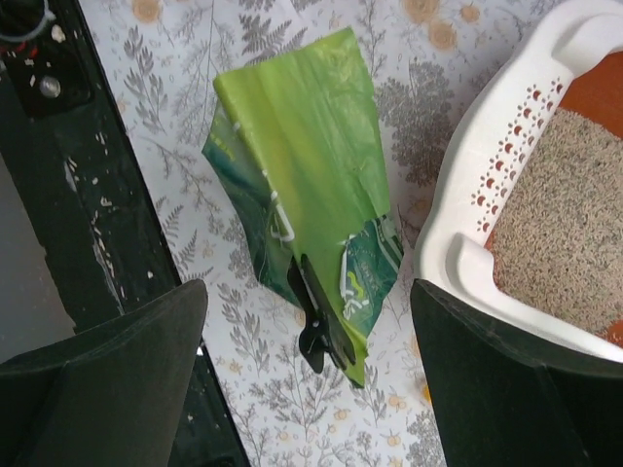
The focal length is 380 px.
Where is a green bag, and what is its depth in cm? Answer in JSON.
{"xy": [293, 150], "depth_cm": 22.6}
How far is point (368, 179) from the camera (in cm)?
26.6
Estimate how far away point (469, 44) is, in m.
0.41
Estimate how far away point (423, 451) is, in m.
0.44
